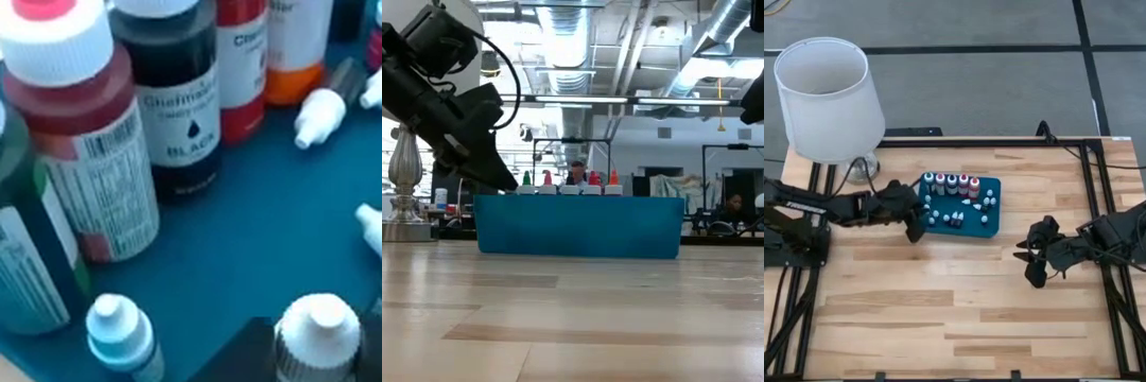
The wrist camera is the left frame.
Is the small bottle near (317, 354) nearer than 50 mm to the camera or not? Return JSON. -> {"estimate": false}
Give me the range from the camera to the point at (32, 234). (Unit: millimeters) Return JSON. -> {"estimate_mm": 156}
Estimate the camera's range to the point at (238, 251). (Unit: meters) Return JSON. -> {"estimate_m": 0.214}
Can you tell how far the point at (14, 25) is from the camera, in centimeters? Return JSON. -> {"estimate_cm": 14.1}
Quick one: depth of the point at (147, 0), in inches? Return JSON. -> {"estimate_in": 6.3}
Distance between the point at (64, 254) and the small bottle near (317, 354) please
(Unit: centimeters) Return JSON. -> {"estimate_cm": 10.1}
